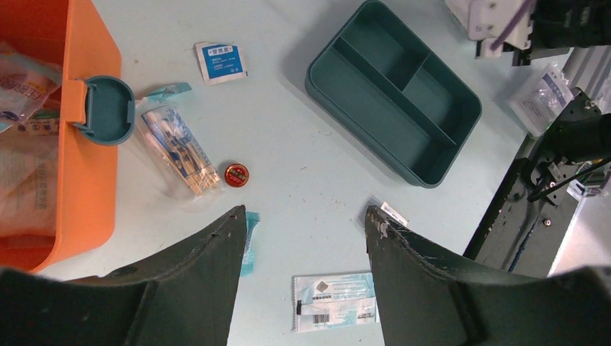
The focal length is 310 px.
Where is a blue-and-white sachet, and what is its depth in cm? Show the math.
Position in the image: (219, 60)
Endpoints: (199, 65), (241, 56)
Size in the image = sqrt((241 - 199)^2 + (65 - 56)^2) = 43 px
Physical size ≈ 4.8 cm
Distance from the camera = focal length * physical size / size in the image = 310 * 4.8 / 43 = 34.6 cm
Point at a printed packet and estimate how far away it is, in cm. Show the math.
Position in the image: (335, 300)
Endpoints: (333, 274), (336, 327)
Size in the image = sqrt((336 - 333)^2 + (327 - 274)^2) = 53 px
Physical size ≈ 6.0 cm
Distance from the camera = focal length * physical size / size in the image = 310 * 6.0 / 53 = 35.1 cm
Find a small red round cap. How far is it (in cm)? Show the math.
Position in the image: (237, 174)
Endpoints: (224, 175), (249, 175)
Size in the image = 249 - 224 = 25 px
Physical size ≈ 2.7 cm
Distance from the camera = focal length * physical size / size in the image = 310 * 2.7 / 25 = 33.5 cm
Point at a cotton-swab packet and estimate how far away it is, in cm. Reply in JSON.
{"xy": [176, 151], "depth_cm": 30.7}
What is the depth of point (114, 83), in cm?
22.0
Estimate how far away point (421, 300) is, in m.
0.07
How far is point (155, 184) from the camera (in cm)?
31.6
